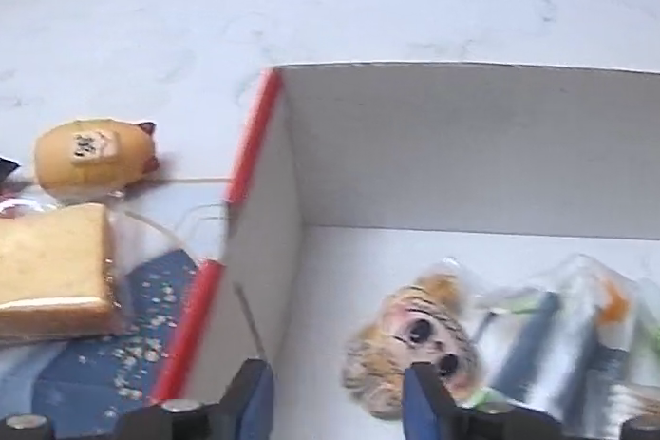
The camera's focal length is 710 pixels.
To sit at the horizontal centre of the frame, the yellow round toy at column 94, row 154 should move right.
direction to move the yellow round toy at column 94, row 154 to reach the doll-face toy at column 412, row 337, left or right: right
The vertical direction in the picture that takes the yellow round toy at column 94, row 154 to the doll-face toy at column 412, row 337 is down.
